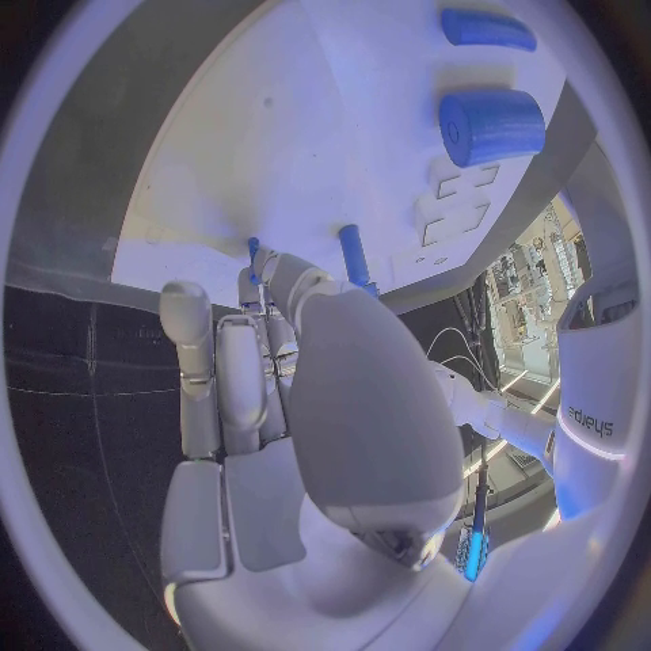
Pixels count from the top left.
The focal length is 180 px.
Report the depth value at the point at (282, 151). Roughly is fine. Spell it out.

Eight centimetres.

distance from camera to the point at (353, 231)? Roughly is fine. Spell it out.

Thirteen centimetres.

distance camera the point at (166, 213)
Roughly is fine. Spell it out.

Nine centimetres.

